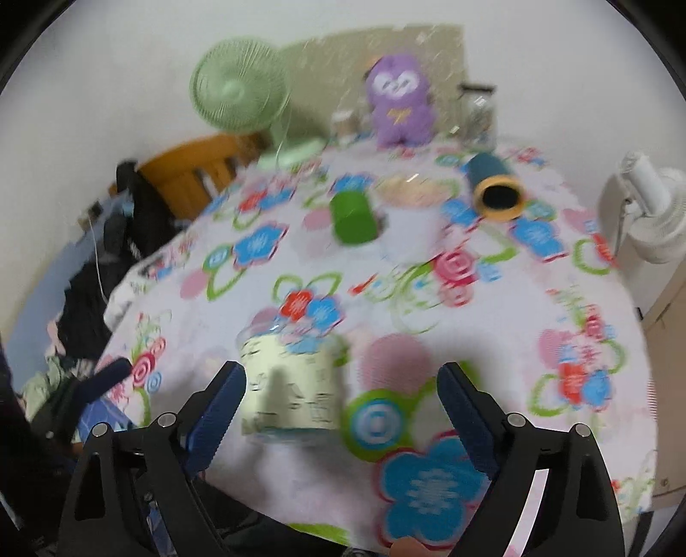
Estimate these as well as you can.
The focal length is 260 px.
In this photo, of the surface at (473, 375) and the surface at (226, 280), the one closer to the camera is the surface at (473, 375).
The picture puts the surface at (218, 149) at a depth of 65 cm.
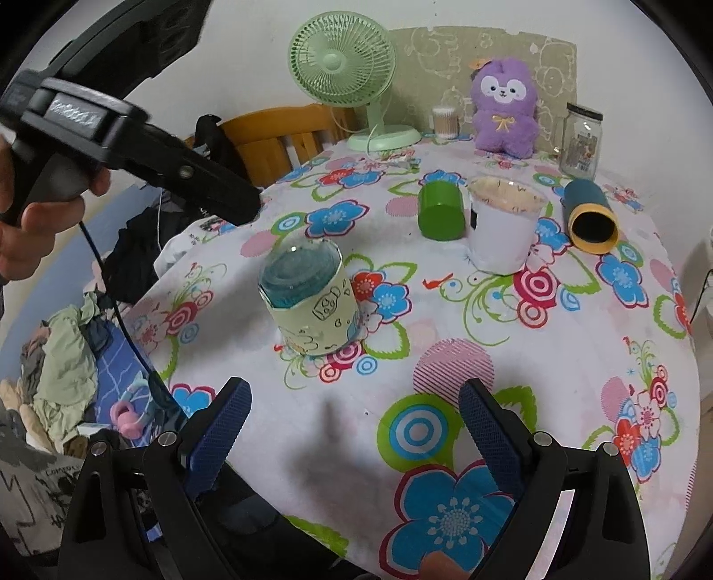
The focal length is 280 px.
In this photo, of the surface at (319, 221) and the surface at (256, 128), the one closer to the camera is the surface at (319, 221).
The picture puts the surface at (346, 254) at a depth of 29 cm.
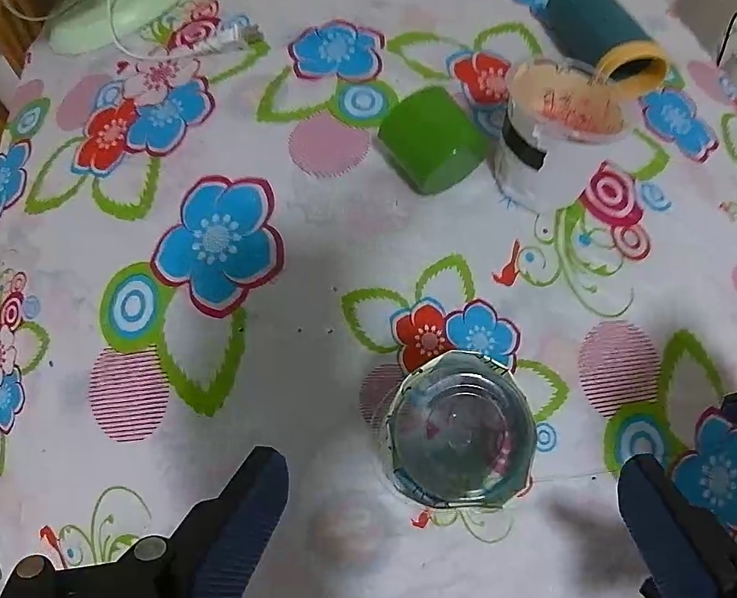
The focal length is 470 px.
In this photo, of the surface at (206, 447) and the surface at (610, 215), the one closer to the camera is the surface at (206, 447).
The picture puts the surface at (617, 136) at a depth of 22 cm.
